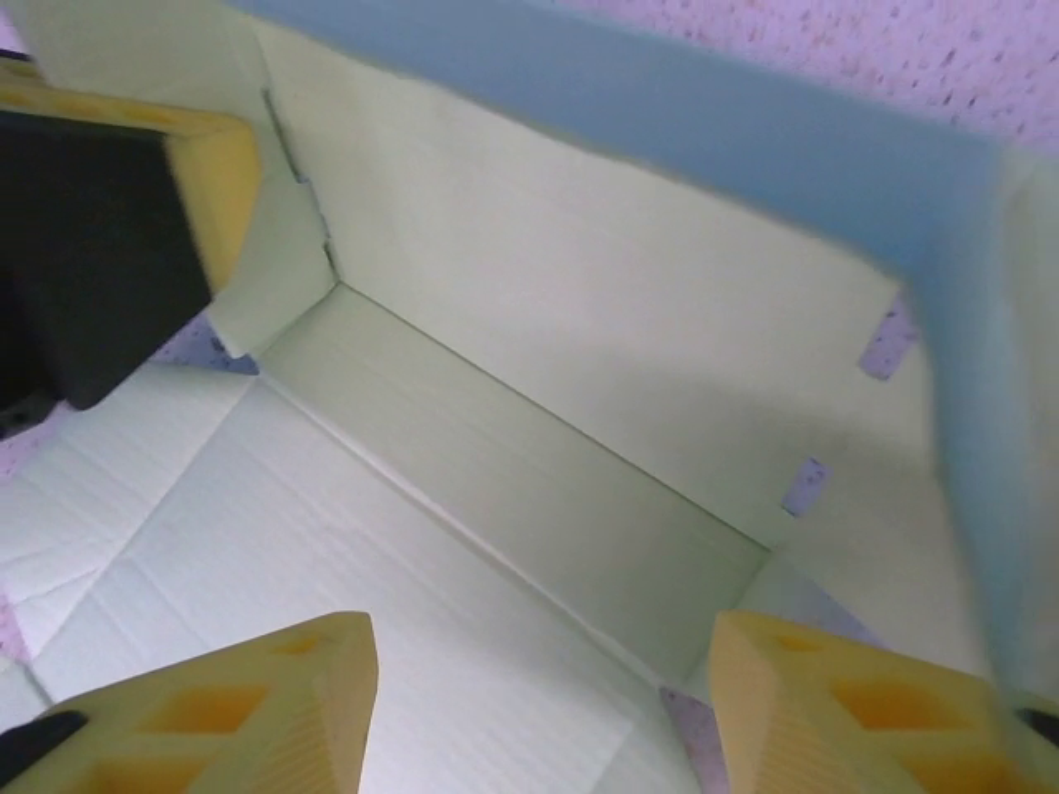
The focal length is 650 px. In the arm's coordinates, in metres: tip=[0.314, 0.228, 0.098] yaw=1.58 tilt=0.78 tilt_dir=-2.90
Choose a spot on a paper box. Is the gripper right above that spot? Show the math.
Paper box: at (571, 272)
Where the gripper would land: (610, 622)
Error right in the image ≈ 0.002 m
Error up in the image ≈ 0.073 m
Image right, in the arm's axes = (cos(yaw), sin(yaw)) = (cos(1.58), sin(1.58)) = (-0.009, 1.000)
Image up, in the arm's axes = (-sin(yaw), cos(yaw)) = (-1.000, -0.009)
Move = error right * image right + error up * image up = 0.002 * (-0.009, 1.000) + 0.073 * (-1.000, -0.009) = (-0.073, 0.001) m
Target = tip + move = (0.314, 0.228) + (-0.073, 0.001) = (0.241, 0.229) m
Length of the move = sqrt((-0.073)^2 + 0.001^2) = 0.073 m
Lined up (within 0.02 m)? 0.073 >= 0.02, so no
